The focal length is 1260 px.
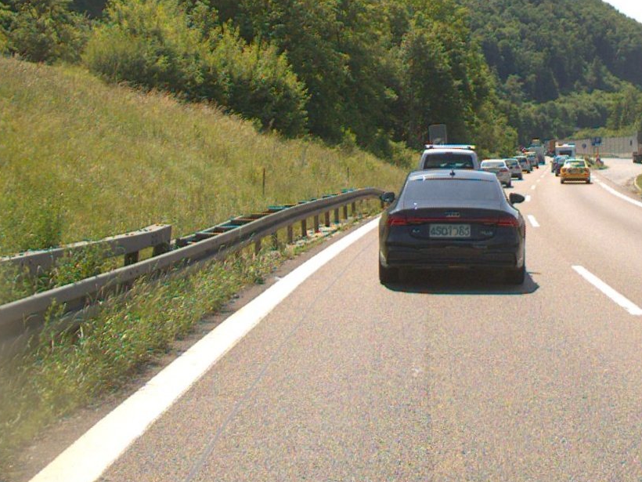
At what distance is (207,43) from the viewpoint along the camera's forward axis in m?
67.2

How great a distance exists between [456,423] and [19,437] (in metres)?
2.49

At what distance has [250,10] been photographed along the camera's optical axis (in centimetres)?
7614

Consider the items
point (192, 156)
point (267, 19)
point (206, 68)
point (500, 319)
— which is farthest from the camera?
point (267, 19)

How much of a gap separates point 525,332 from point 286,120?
56.4m

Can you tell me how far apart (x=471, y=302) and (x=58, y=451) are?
25.0 feet

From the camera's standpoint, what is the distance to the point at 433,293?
1508cm

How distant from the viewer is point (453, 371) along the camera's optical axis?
9.41 meters

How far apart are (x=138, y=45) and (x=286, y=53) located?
10.0m

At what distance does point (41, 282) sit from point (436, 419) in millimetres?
3141

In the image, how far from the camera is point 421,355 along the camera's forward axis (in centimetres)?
1020

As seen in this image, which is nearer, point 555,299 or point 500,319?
point 500,319

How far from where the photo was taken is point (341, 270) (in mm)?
18033

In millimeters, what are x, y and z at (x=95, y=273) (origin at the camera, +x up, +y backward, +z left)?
(-239, -10309, 1787)

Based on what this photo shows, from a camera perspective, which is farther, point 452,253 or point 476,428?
point 452,253

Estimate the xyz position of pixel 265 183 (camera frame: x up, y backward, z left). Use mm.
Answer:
(1648, -37877, 1655)

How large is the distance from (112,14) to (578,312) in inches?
2137

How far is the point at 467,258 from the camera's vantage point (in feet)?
49.5

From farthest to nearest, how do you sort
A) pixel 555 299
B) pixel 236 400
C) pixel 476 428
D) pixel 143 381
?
1. pixel 555 299
2. pixel 143 381
3. pixel 236 400
4. pixel 476 428

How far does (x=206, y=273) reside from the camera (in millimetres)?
13360

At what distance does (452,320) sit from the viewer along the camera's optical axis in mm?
12469

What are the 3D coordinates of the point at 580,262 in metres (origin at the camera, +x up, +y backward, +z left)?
(-0.33, -19.31, -4.00)

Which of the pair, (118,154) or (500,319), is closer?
(500,319)
